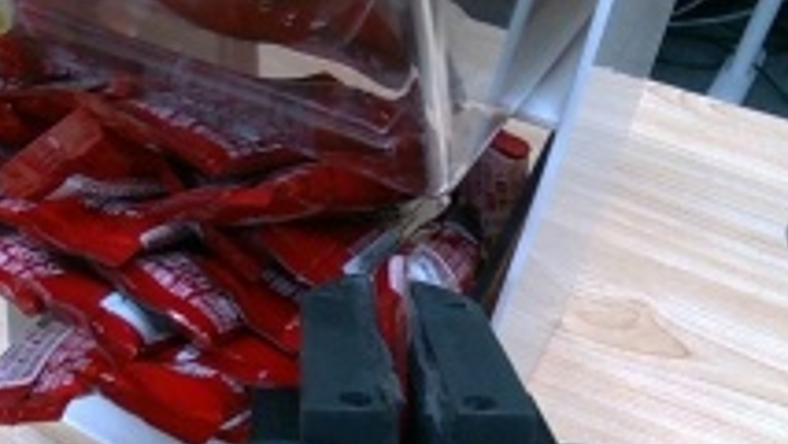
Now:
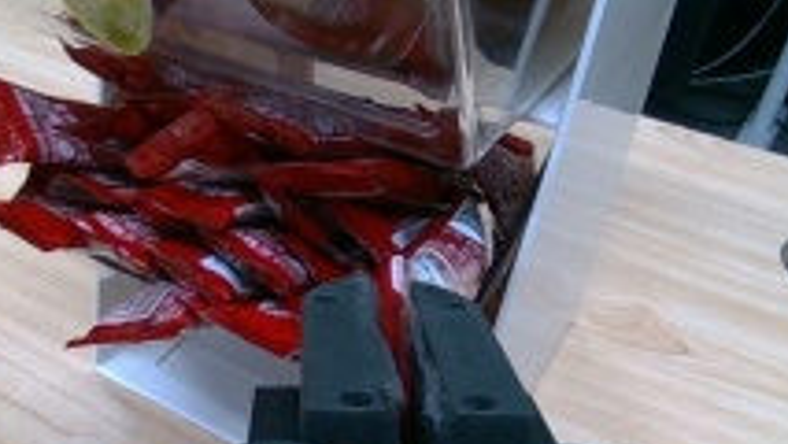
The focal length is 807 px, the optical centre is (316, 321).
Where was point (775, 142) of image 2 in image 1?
[752, 87]
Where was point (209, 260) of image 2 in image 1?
[112, 300]
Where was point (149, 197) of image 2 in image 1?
[33, 221]
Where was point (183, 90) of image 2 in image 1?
[67, 83]
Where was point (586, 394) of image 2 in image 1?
[574, 407]
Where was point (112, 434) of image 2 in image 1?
out of view
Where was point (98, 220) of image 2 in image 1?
out of view
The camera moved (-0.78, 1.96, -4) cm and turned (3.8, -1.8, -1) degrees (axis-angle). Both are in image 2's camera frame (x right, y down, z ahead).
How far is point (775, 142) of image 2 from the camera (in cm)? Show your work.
Match in image 1: (752, 87)
Lens distortion: small
Without the rotation = (752, 87) rotated by (-3.8, 1.8, 1) degrees = (781, 148)
Parallax in x = 781 - 775 = 6 px, too small to triangulate
Estimated depth ≈ 165.8 cm
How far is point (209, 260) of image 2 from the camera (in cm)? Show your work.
Match in image 1: (112, 300)
Lens distortion: small
Without the rotation = (112, 300) rotated by (-3.8, 1.8, 1) degrees = (139, 350)
Parallax in y = 350 - 260 = 90 px
Pixels from centre = 350 - 321 = 29 px
Depth = (focal length · move down - pixels from centre · move ahead) / parallax = (807 · 1.96 - 29 · (-4)) / 90 = (1581.72 - (-116)) / 90 = 1697.72 / 90 = 18.9 cm
